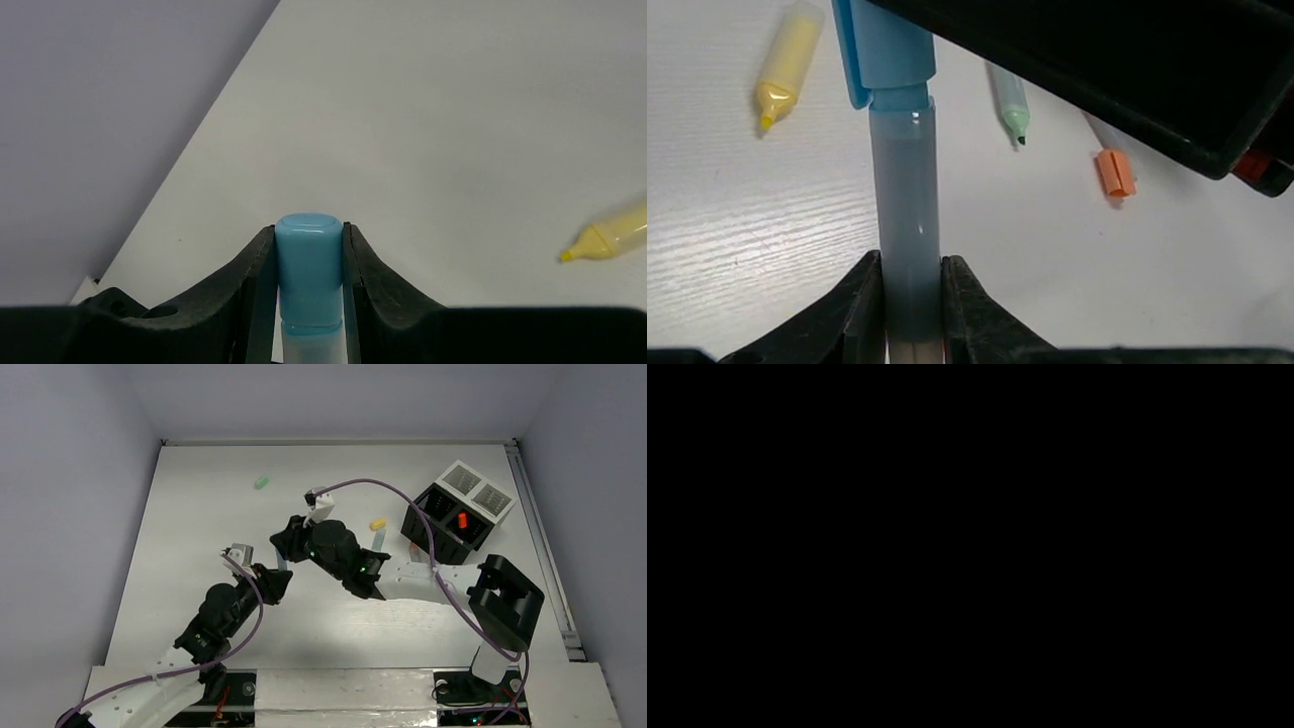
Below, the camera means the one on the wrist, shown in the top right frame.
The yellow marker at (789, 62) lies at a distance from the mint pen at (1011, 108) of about 0.17 m.
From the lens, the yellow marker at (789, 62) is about 0.30 m away.
